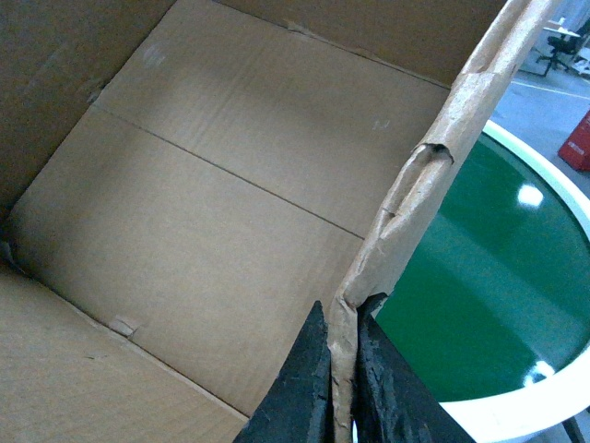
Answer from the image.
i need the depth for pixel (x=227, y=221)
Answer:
Approximately 28.6 cm.
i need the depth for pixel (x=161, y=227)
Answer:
Approximately 28.8 cm.
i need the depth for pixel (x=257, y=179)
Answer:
Approximately 29.6 cm.
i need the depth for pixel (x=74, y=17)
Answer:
Approximately 27.9 cm.
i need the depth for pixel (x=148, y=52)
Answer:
Approximately 33.7 cm.
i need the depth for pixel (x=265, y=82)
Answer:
Approximately 32.6 cm.
